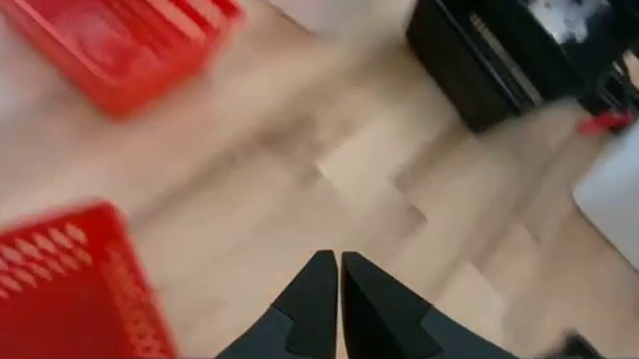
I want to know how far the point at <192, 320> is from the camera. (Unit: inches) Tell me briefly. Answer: Seen from the camera, the point at <192, 320> lies at a depth of 9.5in.
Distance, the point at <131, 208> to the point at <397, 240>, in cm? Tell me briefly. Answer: The straight-line distance between the point at <131, 208> and the point at <397, 240> is 18.3cm.
